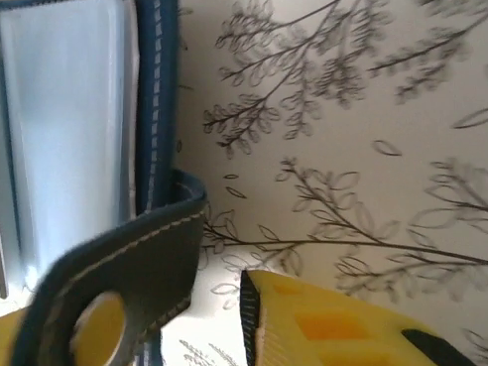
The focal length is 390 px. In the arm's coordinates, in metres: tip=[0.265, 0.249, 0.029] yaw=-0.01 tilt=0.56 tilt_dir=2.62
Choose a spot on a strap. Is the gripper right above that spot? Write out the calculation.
Strap: at (116, 288)
Spot straight below the gripper: (191, 289)
Error right in the picture ≈ 0.000 m
Error up in the picture ≈ 0.014 m
Picture right, in the arm's axes = (cos(yaw), sin(yaw)) = (cos(-0.01), sin(-0.01)) = (1.000, -0.010)
Picture up, in the arm's axes = (-sin(yaw), cos(yaw)) = (0.010, 1.000)
Move = error right × picture right + error up × picture up = 0.000 × (1.000, -0.010) + 0.014 × (0.010, 1.000) = (0.000, 0.014) m
New position = tip + move = (0.265, 0.249) + (0.000, 0.014) = (0.265, 0.263) m
Length of the move = √(0.000² + 0.014²) = 0.014 m
Lined up (within 0.02 m)? 0.014 < 0.02, so yes
